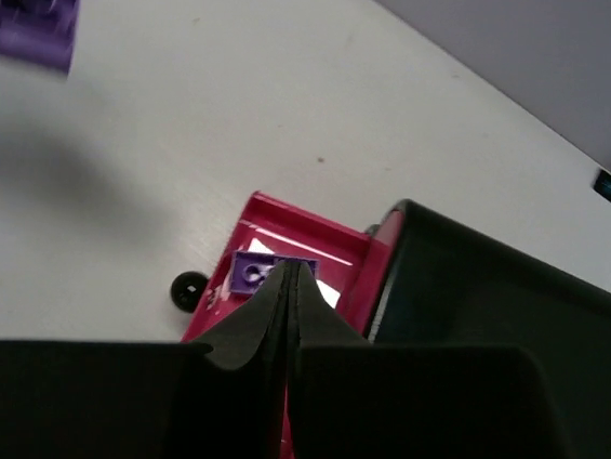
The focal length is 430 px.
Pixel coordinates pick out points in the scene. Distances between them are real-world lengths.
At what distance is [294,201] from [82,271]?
0.202 metres

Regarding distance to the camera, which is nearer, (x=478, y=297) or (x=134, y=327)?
(x=478, y=297)

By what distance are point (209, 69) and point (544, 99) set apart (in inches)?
14.95

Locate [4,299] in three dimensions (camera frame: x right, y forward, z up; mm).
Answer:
(-254, 357, -59)

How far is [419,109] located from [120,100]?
1.046 ft

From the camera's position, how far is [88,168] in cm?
39.8

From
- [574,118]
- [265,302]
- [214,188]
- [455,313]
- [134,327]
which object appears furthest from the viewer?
[574,118]

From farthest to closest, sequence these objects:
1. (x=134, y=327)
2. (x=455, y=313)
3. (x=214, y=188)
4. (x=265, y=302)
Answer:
(x=214, y=188) → (x=134, y=327) → (x=455, y=313) → (x=265, y=302)

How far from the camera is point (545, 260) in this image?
455mm

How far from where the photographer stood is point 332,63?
0.474 m

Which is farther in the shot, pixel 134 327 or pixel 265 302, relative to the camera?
pixel 134 327

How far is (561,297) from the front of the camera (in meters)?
0.240

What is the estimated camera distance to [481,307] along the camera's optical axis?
0.230 metres

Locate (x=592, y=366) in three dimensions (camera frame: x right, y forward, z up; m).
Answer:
(0.159, 0.231, -0.076)

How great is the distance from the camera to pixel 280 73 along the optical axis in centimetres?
45.9

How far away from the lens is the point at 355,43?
487 millimetres

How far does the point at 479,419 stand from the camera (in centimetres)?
3.1

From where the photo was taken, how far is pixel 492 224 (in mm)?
455

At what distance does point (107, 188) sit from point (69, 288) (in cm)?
9.5

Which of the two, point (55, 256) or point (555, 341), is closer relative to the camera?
point (555, 341)

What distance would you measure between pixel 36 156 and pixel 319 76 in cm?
29.5

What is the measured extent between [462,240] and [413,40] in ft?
1.156

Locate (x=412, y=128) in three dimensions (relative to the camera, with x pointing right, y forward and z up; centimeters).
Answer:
(12.0, 47.0, 11.3)
